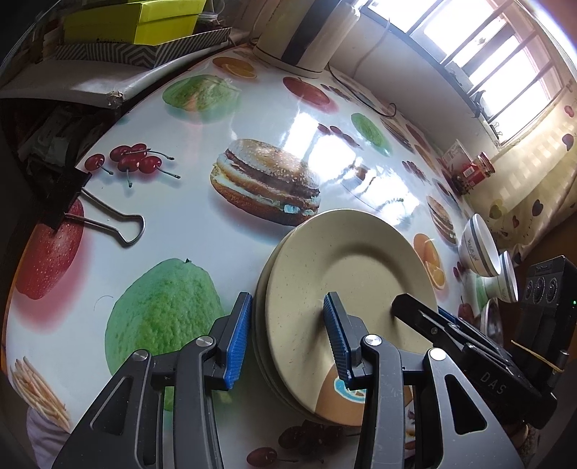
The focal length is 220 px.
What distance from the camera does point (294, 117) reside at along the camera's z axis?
0.237 m

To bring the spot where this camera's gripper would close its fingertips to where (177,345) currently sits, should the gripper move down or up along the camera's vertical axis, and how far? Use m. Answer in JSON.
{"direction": "down", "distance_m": 0.023}

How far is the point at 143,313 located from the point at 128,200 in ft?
0.249

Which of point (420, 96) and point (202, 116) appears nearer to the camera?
point (202, 116)

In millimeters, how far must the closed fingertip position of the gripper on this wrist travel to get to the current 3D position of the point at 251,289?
23

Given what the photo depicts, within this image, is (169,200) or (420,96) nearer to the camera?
(169,200)

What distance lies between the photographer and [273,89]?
0.250 metres

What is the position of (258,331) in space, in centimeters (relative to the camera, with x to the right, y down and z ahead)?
(-1.4, 4.4, 10.4)

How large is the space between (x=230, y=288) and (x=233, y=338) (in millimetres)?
52

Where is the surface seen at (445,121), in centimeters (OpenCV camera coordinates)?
(52.3, -39.6, 50.8)

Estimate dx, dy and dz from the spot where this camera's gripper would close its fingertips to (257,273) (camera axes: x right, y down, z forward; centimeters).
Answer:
(-1.9, -1.4, 1.1)

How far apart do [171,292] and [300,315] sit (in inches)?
2.95

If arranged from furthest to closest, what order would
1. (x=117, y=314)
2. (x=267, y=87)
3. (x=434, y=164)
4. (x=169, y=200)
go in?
(x=434, y=164) > (x=267, y=87) > (x=169, y=200) > (x=117, y=314)

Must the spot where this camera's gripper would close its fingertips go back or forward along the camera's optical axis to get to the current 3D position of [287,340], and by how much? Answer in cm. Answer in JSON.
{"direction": "back", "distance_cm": 2.9}

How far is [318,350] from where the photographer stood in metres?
0.110

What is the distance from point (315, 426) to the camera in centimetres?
10.9

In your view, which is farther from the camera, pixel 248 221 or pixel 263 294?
pixel 248 221

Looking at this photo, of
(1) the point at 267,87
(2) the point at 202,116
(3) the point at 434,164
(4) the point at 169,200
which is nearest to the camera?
(4) the point at 169,200

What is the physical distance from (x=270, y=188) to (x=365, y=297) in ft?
0.361

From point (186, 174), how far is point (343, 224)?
0.393 feet

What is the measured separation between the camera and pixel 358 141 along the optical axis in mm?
280

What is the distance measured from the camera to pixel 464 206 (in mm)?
437

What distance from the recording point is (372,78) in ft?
1.552

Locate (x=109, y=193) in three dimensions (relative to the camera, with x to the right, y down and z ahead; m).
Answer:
(-0.124, -0.034, 0.115)

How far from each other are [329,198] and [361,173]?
77mm

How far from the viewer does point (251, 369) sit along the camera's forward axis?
0.373 feet

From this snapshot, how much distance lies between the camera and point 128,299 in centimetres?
10.0
